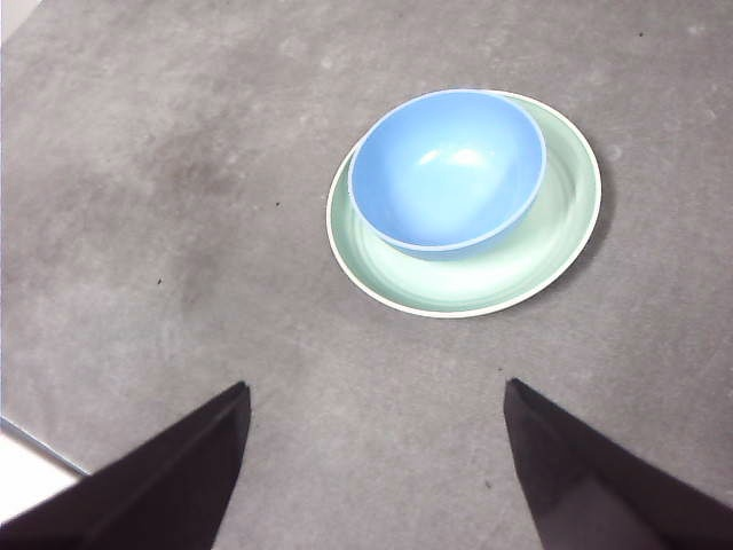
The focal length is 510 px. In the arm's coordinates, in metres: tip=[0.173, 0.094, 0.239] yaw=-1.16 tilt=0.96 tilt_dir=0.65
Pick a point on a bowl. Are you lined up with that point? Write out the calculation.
Bowl: at (447, 166)
Spot straight below the gripper: (492, 513)
Gap right in the image ~ -0.007 m
Gap up in the image ~ 0.262 m
Image right, in the arm's axes = (cos(yaw), sin(yaw)) = (cos(-1.16), sin(-1.16)) = (0.399, -0.917)
Image up, in the arm's axes = (-sin(yaw), cos(yaw)) = (0.917, 0.399)
Move = gap right * image right + gap up * image up = -0.007 * (0.399, -0.917) + 0.262 * (0.917, 0.399) = (0.237, 0.111) m
Target = tip + move = (0.173, 0.094) + (0.237, 0.111) = (0.410, 0.205) m
Length of the move = sqrt(0.237**2 + 0.111**2) = 0.262 m
Lined up (within 0.02 m)? 0.262 >= 0.02, so no
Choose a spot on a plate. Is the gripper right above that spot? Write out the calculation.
Plate: at (511, 268)
Spot straight below the gripper: (492, 513)
Gap right in the image ~ 0.032 m
Gap up in the image ~ 0.158 m
Image right, in the arm's axes = (cos(yaw), sin(yaw)) = (cos(-1.16), sin(-1.16)) = (0.399, -0.917)
Image up, in the arm's axes = (-sin(yaw), cos(yaw)) = (0.917, 0.399)
Move = gap right * image right + gap up * image up = 0.032 * (0.399, -0.917) + 0.158 * (0.917, 0.399) = (0.158, 0.034) m
Target = tip + move = (0.173, 0.094) + (0.158, 0.034) = (0.331, 0.128) m
Length of the move = sqrt(0.158**2 + 0.034**2) = 0.162 m
Lined up (within 0.02 m)? 0.162 >= 0.02, so no
